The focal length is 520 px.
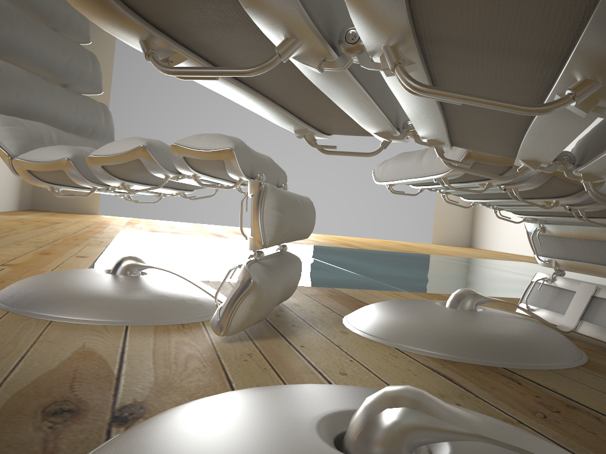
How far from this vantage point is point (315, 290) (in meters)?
1.74

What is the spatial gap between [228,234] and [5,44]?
141 inches

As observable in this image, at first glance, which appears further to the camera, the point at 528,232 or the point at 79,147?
the point at 528,232

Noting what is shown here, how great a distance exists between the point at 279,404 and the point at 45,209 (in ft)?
21.0

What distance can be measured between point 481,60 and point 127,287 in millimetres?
1007

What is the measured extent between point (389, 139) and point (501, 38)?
35 cm

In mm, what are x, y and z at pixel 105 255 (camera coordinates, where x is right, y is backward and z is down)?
(-813, -2155, 183)

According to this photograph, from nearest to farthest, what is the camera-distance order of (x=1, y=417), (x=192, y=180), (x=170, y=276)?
(x=1, y=417)
(x=192, y=180)
(x=170, y=276)

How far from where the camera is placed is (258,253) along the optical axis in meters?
1.07

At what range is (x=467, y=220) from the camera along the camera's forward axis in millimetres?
7810

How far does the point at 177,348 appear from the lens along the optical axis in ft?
2.93

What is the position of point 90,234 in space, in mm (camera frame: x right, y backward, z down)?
(-1282, -3170, 143)

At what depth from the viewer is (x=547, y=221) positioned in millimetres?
1432

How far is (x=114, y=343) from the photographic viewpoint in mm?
888

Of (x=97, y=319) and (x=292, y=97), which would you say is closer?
(x=292, y=97)

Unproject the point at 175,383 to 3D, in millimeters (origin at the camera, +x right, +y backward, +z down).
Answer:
(-175, -721, 237)

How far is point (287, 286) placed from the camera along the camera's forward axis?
122 cm

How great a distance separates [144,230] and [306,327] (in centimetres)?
319

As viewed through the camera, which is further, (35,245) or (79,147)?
(35,245)

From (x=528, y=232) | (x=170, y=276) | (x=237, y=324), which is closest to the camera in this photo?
(x=237, y=324)

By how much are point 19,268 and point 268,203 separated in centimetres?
106

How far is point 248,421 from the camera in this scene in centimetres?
47

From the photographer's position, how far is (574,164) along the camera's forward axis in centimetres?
53
